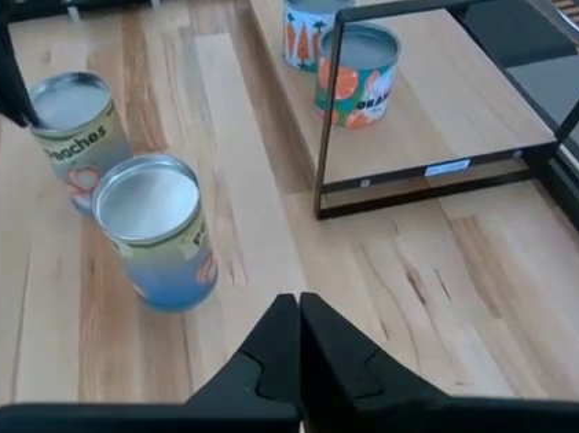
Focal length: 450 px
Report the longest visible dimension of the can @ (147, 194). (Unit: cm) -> 11.4 cm
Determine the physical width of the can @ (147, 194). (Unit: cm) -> 5.8 cm
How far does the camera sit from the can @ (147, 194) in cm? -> 28.4 cm
